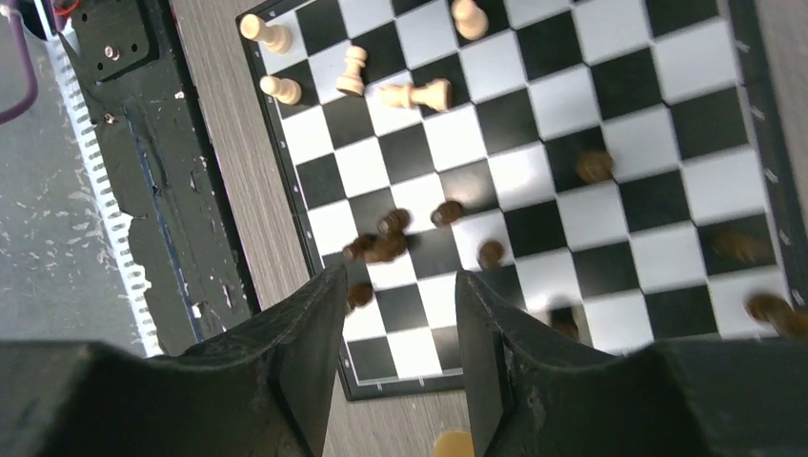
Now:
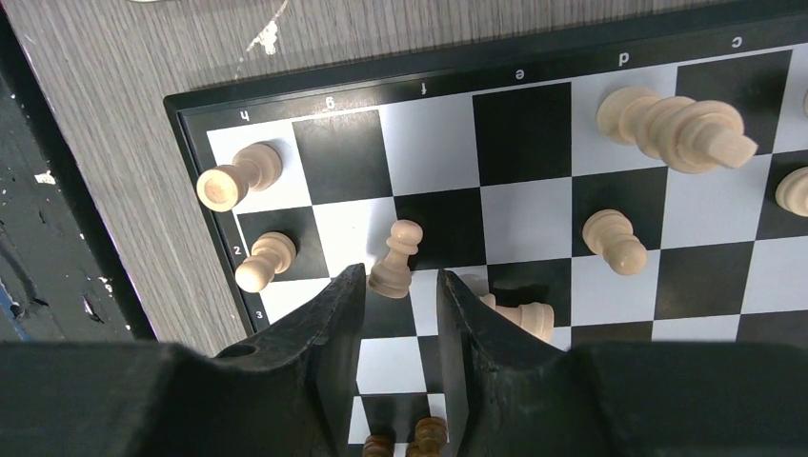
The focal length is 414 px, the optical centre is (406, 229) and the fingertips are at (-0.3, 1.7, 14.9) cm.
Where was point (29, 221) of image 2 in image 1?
[169, 125]
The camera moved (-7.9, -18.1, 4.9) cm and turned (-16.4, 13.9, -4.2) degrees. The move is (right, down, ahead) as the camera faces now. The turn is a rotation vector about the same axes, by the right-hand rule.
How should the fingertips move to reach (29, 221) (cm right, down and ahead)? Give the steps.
Match in image 1: (169, 125)
Lens distortion: small
With the camera's turn undone = (169, 125) rotated by (16.4, -13.9, 4.2) degrees = (-27, -87)
Shift in y = -87 - 221 = -308 px
Pixels from centre = -87 - 229 = -316 px
Depth = (focal length * move down - pixels from centre * move ahead) / shift = (414 * (-18.1) - (-316) * 4.9) / (-308) = (-7493.4 - (-1548.4)) / (-308) = -5945 / (-308) = 19.3 cm
Right of the camera ≈ -17.9 cm
Down from the camera ≈ -0.4 cm
Offset = (right, down, depth) - fingertips = (-17.9, -0.4, 19.3) - (-0.3, 1.7, 14.9) = (-17.6, -2.1, 4.4) cm
Is that point where the fingertips would close? no
